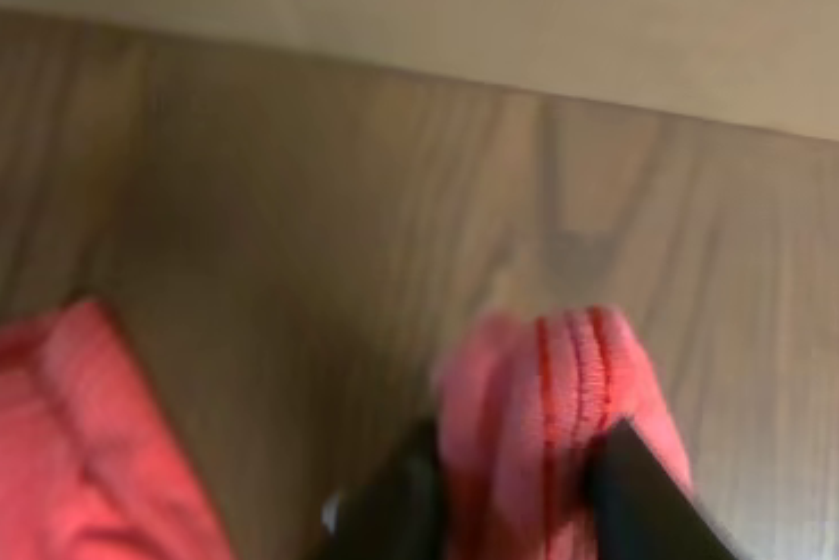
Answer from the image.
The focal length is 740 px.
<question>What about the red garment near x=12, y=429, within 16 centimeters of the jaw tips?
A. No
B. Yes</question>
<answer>A</answer>
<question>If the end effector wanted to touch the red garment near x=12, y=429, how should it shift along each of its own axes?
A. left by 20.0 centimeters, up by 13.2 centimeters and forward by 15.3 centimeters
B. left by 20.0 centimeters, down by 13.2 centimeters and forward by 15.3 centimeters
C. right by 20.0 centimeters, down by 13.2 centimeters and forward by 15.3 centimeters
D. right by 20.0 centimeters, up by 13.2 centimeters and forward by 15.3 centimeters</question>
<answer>B</answer>
